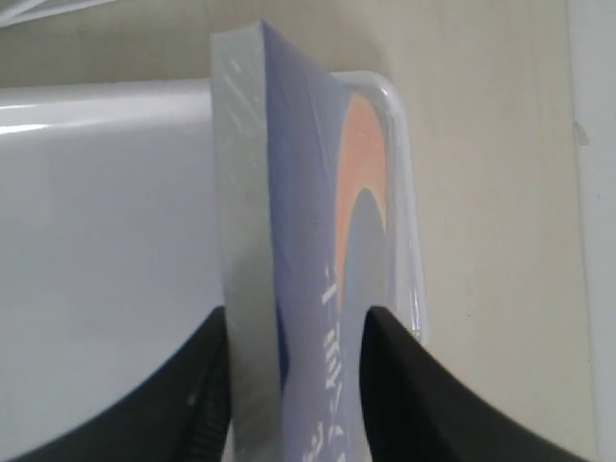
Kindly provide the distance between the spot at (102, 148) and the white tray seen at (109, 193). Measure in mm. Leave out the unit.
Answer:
19
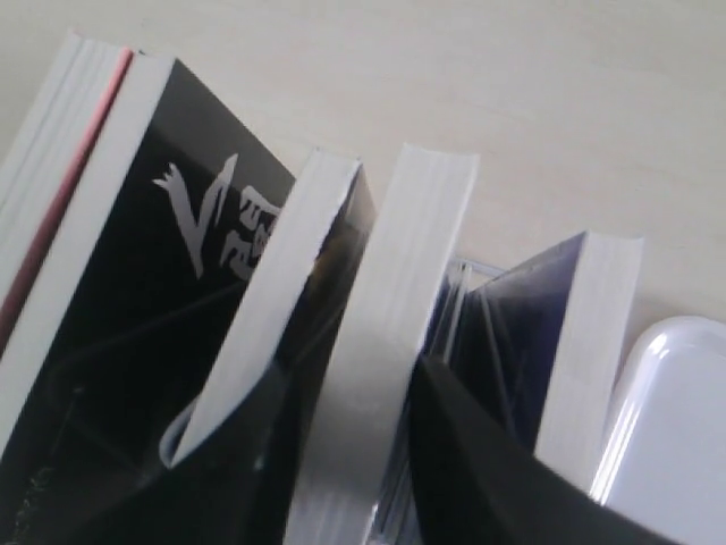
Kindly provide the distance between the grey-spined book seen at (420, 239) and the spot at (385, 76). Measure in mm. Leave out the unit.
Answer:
254
